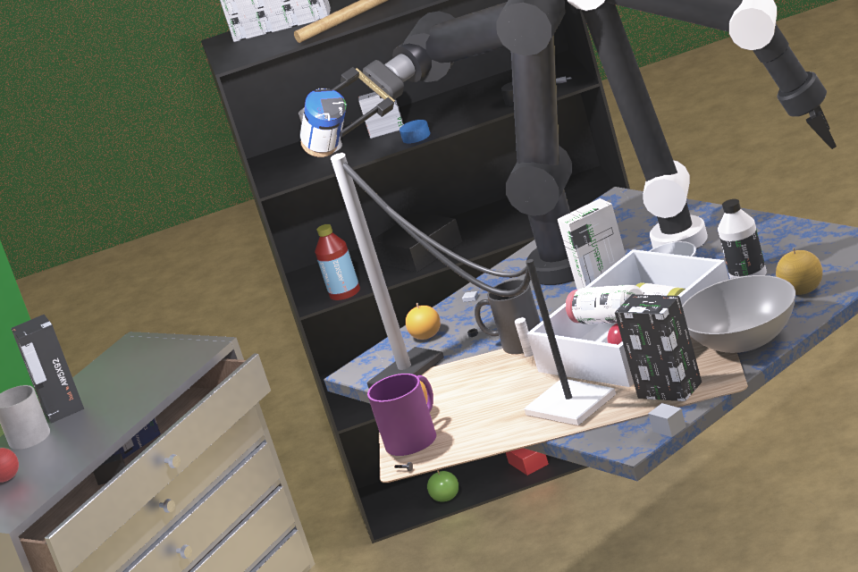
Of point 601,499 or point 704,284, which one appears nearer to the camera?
point 704,284

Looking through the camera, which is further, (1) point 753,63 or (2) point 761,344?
(1) point 753,63

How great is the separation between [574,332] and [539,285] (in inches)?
11.88

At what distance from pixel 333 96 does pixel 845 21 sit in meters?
3.25

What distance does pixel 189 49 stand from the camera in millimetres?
7159

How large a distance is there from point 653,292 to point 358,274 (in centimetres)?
120.0

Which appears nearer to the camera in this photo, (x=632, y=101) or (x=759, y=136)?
(x=632, y=101)

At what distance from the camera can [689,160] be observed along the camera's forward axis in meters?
6.73

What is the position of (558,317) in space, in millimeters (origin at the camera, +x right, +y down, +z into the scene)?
(219, 54, 4172)

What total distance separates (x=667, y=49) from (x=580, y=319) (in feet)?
11.28

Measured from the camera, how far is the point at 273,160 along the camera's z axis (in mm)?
5181

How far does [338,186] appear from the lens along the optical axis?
5.30 m

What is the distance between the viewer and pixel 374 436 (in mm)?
5535

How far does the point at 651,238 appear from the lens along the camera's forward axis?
4440 millimetres

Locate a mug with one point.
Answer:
(403, 413)

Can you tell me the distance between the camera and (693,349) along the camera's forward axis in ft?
13.38

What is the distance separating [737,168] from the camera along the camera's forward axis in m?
6.59

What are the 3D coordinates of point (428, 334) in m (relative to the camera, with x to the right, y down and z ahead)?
(-0.001, 0.087, 4.374)
